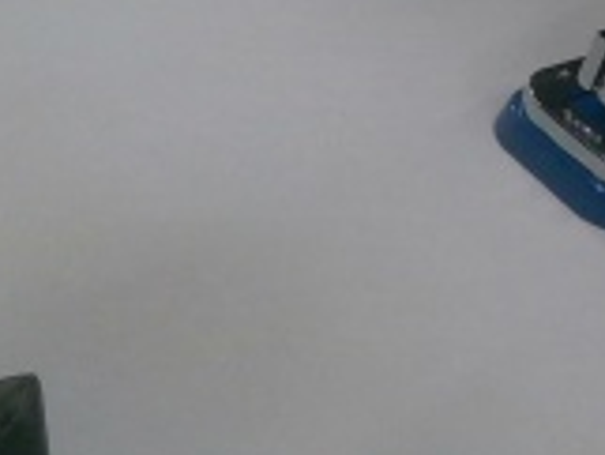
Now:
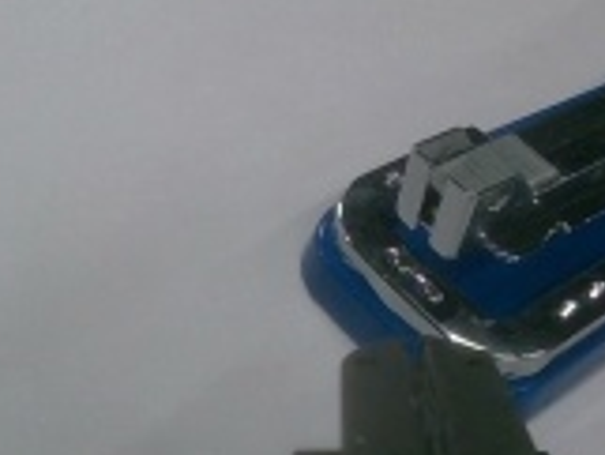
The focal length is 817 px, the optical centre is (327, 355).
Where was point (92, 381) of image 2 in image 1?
[368, 175]
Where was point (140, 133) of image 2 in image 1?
[376, 41]
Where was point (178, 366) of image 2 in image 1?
[421, 174]
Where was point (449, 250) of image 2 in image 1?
out of view
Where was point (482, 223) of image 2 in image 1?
out of view
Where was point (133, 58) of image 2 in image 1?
out of view
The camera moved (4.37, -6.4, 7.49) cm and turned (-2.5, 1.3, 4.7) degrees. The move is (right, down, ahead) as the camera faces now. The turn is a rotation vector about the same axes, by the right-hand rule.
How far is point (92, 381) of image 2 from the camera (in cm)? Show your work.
In image 1: (368, 175)
Lens distortion: small
With the camera's turn undone = (368, 175) rotated by (2.5, -1.3, -4.7) degrees = (333, 135)
Disparity in y = 135 - 381 = -246 px
Pixels from centre = 135 - 355 = -220 px
Depth = (focal length × move down - pixels from centre × move ahead) / disparity = (817 × (-6.4) - (-220) × 7.49) / (-246) = (-5228.8 - (-1647.8)) / (-246) = -3581 / (-246) = 14.6 cm
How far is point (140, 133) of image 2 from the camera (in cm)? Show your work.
In image 1: (376, 41)
Lens distortion: small
With the camera's turn undone = (376, 41) rotated by (2.5, -1.3, -4.7) degrees = (330, -3)
Disparity in x = 330 - 140 = 190 px
Pixels from centre = 330 - 327 = 3 px
Depth = (focal length × move right - pixels from centre × move ahead) / disparity = (817 × 4.37 - 3 × 7.49) / 190 = (3570.29 - 22.47) / 190 = 3547.82 / 190 = 18.7 cm
